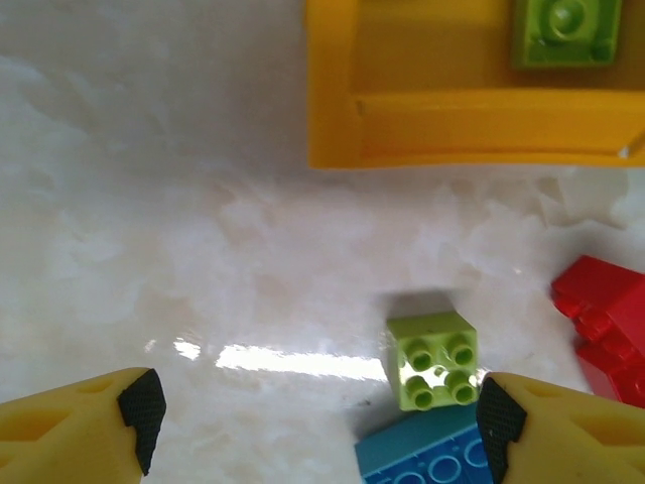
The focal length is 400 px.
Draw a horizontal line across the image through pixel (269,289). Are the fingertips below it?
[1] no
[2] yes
[2] yes
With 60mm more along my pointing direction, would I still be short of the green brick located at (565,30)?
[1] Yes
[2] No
[1] Yes
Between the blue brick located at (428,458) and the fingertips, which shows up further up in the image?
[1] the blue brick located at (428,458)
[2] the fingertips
[2] the fingertips
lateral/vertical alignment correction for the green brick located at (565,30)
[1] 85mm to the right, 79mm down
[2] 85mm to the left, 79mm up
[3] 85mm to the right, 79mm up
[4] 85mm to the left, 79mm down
[3] 85mm to the right, 79mm up
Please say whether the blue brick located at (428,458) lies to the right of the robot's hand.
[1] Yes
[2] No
[1] Yes
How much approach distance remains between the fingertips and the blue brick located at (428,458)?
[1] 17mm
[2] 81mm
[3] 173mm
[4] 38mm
[4] 38mm
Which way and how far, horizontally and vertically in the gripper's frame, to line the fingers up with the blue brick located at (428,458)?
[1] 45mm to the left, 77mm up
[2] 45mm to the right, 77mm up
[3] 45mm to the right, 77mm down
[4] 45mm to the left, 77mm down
[3] 45mm to the right, 77mm down
